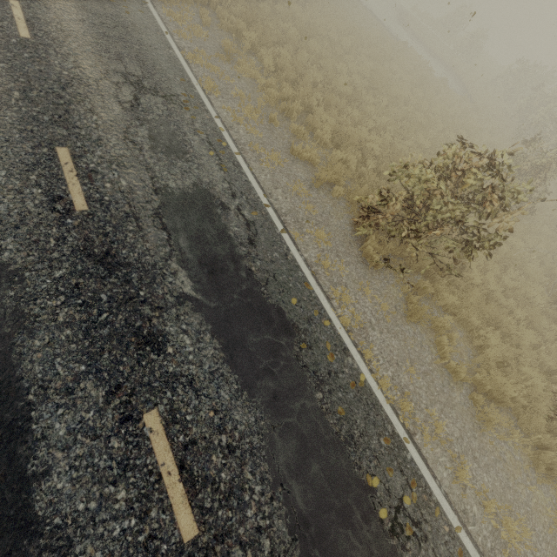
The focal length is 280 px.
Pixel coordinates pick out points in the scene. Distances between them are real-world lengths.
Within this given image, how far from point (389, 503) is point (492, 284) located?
710cm

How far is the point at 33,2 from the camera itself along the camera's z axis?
685 centimetres

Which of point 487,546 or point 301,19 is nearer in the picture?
point 487,546

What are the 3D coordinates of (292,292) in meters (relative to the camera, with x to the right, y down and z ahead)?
(0.29, 0.29, 5.61)

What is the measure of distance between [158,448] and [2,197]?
175 inches

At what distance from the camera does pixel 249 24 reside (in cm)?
1136

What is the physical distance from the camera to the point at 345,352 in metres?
5.41

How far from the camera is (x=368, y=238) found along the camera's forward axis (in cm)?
744

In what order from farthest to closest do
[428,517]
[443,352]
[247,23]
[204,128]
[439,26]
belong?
[439,26]
[247,23]
[204,128]
[443,352]
[428,517]

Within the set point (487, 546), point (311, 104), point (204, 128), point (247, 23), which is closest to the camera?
point (487, 546)

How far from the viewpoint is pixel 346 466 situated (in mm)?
4332

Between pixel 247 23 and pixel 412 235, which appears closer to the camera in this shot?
pixel 412 235

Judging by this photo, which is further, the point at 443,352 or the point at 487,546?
the point at 443,352

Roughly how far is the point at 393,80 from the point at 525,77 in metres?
15.8

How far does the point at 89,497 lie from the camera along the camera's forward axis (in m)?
3.10

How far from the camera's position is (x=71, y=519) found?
297 cm

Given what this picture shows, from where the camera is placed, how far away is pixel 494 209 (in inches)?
229

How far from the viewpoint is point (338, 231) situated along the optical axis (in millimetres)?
7391

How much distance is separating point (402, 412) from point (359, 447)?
4.57ft

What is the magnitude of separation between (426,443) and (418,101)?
1638cm

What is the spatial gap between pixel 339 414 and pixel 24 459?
4.17 meters

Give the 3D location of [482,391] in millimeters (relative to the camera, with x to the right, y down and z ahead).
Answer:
(4672, 2580, 6375)

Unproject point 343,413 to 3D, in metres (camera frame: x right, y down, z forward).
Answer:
(1.10, 2.29, 4.72)
